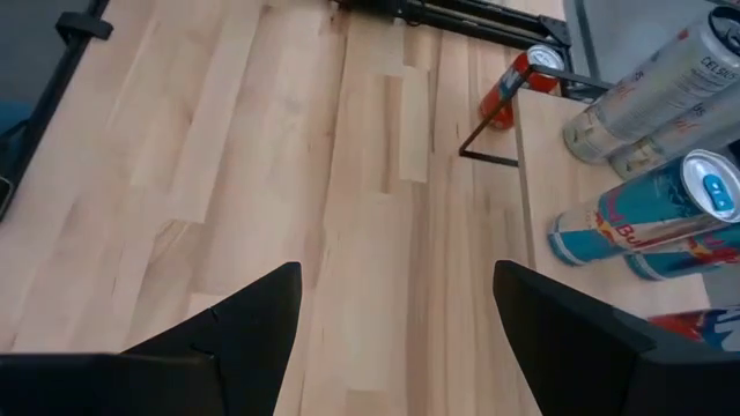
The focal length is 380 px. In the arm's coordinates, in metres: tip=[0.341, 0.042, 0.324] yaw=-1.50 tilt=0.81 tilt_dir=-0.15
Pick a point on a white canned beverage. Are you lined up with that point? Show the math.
White canned beverage: at (689, 71)
Spot straight below the gripper: (308, 351)
Error right in the picture ≈ 0.261 m
Error up in the picture ≈ 0.192 m
Picture right, in the arm's axes = (cos(yaw), sin(yaw)) = (cos(-1.50), sin(-1.50)) = (0.071, -0.997)
Picture up, in the arm's axes = (-sin(yaw), cos(yaw)) = (0.997, 0.071)
Move = error right × picture right + error up × picture up = 0.261 × (0.071, -0.997) + 0.192 × (0.997, 0.071) = (0.210, -0.247) m
Target = tip + move = (0.341, 0.042) + (0.210, -0.247) = (0.551, -0.205) m
Distance to move = √(0.210² + (-0.247)²) = 0.324 m
Lined up (within 0.02 m)? 0.324 ≥ 0.02, so no
